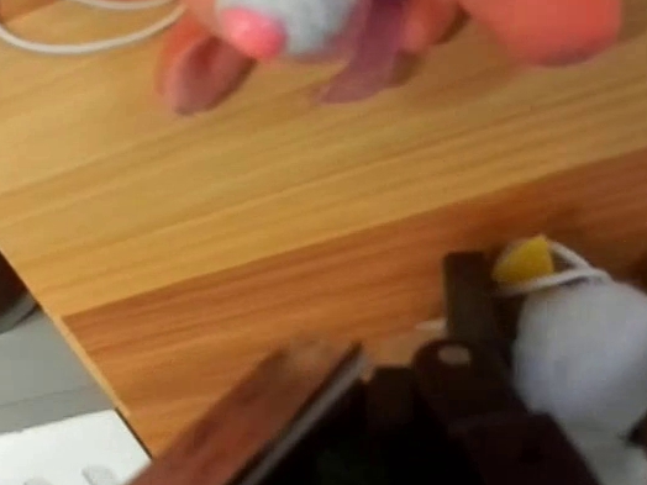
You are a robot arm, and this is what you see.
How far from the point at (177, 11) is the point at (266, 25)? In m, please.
0.046 m
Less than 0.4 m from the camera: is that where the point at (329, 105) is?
yes
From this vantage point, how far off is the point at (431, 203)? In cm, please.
17.0 cm
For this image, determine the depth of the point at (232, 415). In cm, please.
11.3 cm
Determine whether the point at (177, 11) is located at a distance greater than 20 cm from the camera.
no
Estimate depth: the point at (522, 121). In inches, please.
6.2 in
